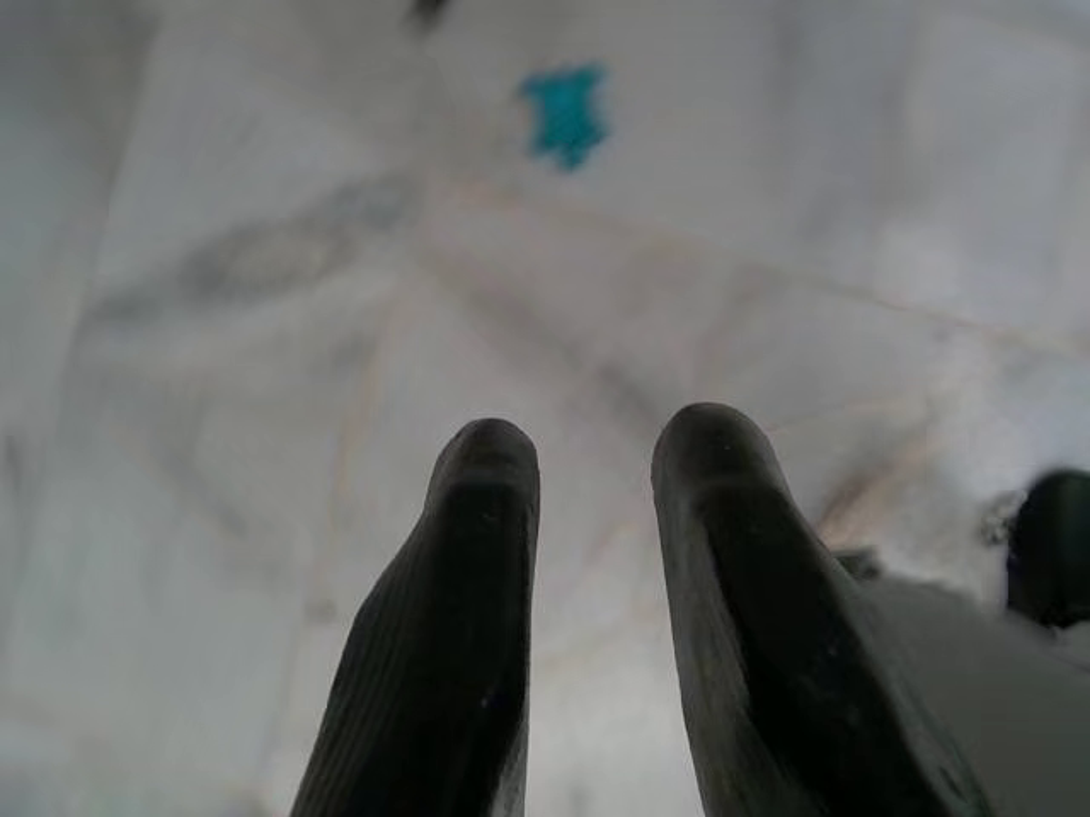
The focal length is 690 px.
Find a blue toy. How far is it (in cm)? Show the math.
Location: (562, 94)
Opposite edges: (559, 70), (578, 167)
Size in pixels = √((578 - 559)² + (167 - 70)²) = 99 px
Real size ≈ 9.4 cm
Depth = focal length × real size / size in pixels = 690 × 9.4 / 99 = 65.5 cm
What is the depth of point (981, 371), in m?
0.593
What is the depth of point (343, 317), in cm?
67.4
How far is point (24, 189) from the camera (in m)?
0.865
